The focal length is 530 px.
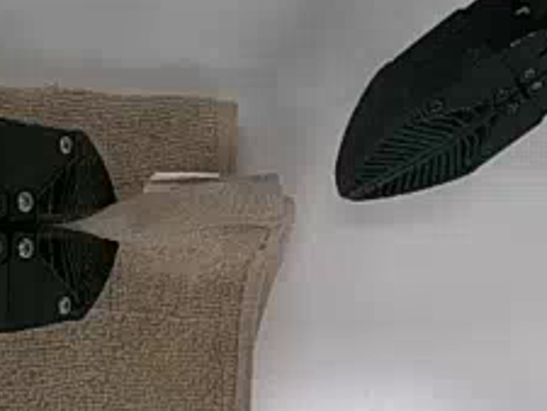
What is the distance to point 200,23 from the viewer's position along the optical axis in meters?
0.241

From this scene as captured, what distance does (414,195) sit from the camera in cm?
29.7

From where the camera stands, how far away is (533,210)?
0.329 m

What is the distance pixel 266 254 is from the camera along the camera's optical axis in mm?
252

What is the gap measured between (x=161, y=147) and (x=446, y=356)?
8.70 inches

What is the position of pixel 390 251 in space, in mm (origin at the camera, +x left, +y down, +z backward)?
(-67, 27, -300)

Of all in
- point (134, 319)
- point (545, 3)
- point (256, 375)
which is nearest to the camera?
point (545, 3)

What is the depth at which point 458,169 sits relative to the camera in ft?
0.697

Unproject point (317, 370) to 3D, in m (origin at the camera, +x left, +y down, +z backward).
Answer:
(-0.025, 0.095, -0.300)

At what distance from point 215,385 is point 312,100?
0.149 m

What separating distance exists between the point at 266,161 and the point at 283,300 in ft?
0.249

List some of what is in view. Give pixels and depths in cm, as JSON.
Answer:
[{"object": "towel", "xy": [64, 400], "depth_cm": 24.4}]

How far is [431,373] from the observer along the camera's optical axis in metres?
0.330

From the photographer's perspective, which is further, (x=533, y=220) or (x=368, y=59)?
(x=533, y=220)

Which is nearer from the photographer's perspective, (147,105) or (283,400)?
(147,105)

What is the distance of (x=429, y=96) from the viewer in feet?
0.595

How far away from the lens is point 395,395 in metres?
0.324

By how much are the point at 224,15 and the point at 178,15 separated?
0.068 feet
